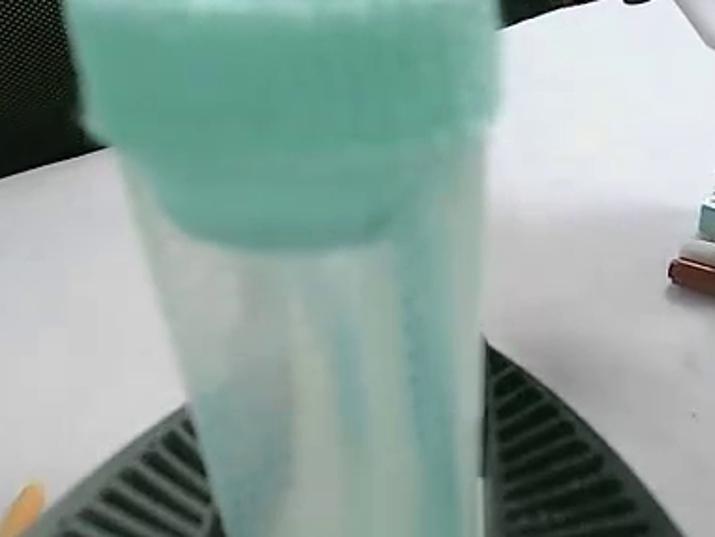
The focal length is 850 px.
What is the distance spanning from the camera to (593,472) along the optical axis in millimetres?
132

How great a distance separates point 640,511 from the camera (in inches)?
4.84

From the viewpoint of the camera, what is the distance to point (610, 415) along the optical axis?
0.339 m

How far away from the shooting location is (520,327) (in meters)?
0.376

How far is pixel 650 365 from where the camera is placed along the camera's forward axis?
355 millimetres

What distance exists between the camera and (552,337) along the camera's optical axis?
0.370 m

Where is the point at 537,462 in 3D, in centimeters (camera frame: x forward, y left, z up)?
(13.5, -2.7, -2.9)

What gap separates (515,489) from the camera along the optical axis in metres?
0.131

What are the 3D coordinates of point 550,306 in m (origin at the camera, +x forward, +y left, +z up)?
(0.382, -0.085, -0.016)

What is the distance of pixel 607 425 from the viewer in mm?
336

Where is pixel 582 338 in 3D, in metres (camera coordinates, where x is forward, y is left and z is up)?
(0.367, -0.094, -0.029)

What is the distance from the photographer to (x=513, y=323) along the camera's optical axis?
0.378 meters
